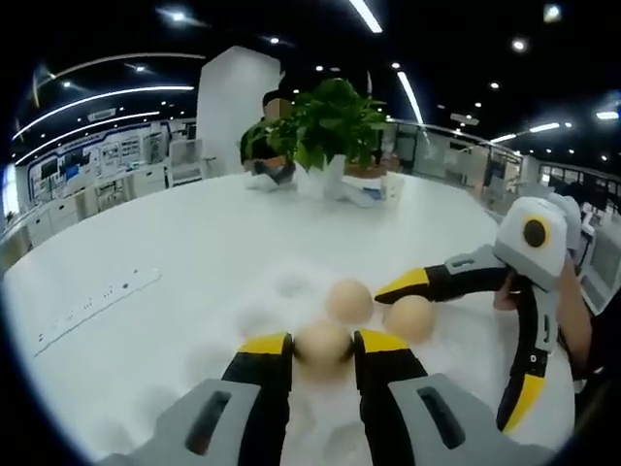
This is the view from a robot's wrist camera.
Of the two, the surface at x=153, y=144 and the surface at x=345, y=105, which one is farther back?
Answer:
It's the surface at x=153, y=144.
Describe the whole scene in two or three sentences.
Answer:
A gripper with yellow-tipped black fingers reaches over a white table, where three eggs sit on a pale surface with rounded hollows. A second, similar gripper reaches in from the right, and a leafy green plant in a white pot stands at the far side of the table with a person behind it. The background is an office-like room with a dark ceiling and bright strip lights.
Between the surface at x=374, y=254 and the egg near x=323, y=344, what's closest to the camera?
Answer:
The egg near x=323, y=344 is closest.
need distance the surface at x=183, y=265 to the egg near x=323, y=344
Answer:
approx 9.6 inches
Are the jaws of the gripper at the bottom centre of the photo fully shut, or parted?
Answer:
Parted, partly open
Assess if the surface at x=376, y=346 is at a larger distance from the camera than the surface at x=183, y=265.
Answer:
No
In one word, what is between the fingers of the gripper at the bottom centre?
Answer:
Egg
